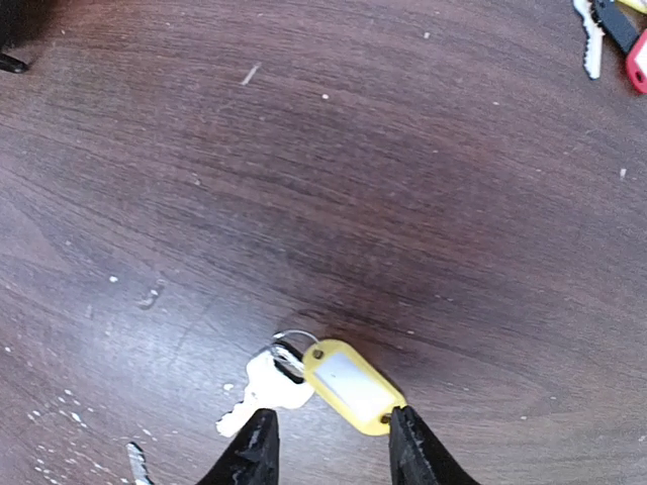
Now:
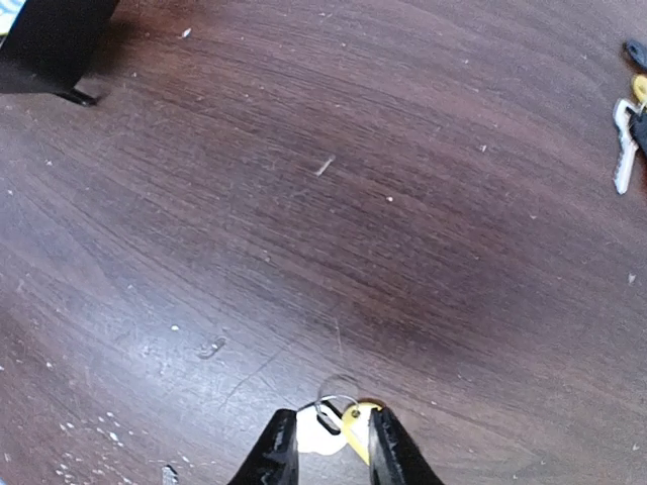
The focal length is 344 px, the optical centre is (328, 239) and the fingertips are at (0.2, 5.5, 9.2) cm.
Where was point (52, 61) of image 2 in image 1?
out of view
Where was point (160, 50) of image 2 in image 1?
[85, 3]
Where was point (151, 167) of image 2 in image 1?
[79, 114]
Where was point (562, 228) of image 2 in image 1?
[533, 115]
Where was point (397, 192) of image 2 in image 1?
[333, 89]
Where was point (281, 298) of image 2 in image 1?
[216, 224]
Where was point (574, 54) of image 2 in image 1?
out of view
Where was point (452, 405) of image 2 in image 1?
[434, 333]
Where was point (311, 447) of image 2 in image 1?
[275, 401]
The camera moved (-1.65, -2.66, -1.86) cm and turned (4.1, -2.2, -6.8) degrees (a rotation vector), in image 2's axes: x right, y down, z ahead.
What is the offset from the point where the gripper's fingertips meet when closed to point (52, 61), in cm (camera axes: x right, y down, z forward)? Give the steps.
In image 1: out of view, so can't triangulate
Estimated depth: about 10.5 cm
Right of the camera: about -12.5 cm
Down from the camera: about -8.0 cm
Offset = (right, down, depth) - fingertips = (-12.5, -8.0, 10.5) - (0.2, 5.5, 9.2) = (-12.7, -13.5, 1.3) cm
If I closed now, would that point be between the fingertips? no
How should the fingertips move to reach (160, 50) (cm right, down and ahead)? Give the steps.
In image 1: (85, 3)
Lens distortion: too large to triangulate
Estimated depth: about 15.1 cm
Right of the camera: about -9.1 cm
Down from the camera: about -10.2 cm
Offset = (right, down, depth) - fingertips = (-9.1, -10.2, 15.1) - (0.2, 5.5, 9.2) = (-9.3, -15.7, 5.9) cm
If I closed now, would that point be between the fingertips? no
